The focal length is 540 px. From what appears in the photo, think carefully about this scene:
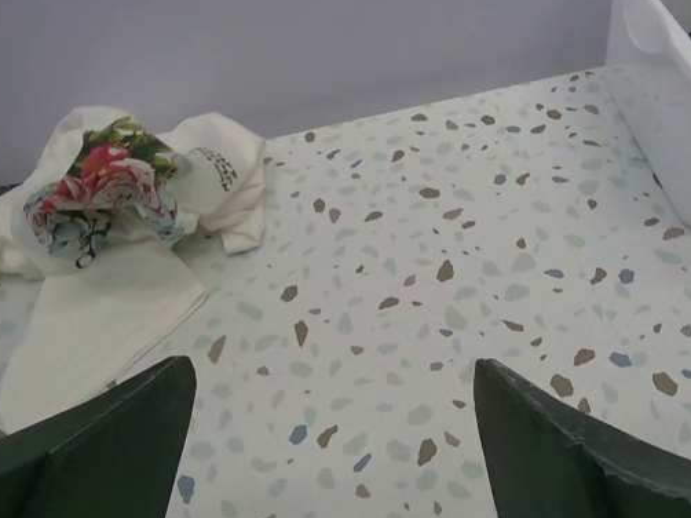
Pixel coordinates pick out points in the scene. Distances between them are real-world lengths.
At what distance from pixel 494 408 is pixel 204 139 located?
47.2 cm

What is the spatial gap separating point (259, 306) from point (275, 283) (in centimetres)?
2.8

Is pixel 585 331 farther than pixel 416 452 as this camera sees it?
Yes

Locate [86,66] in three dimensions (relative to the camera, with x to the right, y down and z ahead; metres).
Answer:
(-0.282, -0.208, 0.598)

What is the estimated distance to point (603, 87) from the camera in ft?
1.98

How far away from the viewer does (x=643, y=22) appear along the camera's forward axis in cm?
43.3

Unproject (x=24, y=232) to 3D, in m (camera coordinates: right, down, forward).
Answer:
(-0.287, -0.024, 0.486)

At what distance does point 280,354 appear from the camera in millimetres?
445

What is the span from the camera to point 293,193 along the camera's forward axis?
1.883 feet

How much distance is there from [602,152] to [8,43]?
0.62 metres

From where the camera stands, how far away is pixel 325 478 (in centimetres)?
37.0

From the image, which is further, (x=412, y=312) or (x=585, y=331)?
(x=412, y=312)

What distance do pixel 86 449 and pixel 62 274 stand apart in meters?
0.48

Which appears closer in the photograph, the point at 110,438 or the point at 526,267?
the point at 110,438

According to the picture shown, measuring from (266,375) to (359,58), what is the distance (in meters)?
0.38

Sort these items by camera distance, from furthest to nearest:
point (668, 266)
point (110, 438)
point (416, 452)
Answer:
point (668, 266) → point (416, 452) → point (110, 438)

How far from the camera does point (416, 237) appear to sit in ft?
1.65

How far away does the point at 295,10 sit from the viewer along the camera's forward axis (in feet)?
1.90

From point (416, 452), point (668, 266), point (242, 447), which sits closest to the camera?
point (416, 452)

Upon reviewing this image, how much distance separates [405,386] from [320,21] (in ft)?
1.33

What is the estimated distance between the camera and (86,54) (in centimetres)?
58.9

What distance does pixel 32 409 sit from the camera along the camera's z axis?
1.456 ft

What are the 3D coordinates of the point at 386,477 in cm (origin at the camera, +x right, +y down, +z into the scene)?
(2.8, 15.1, 36.3)
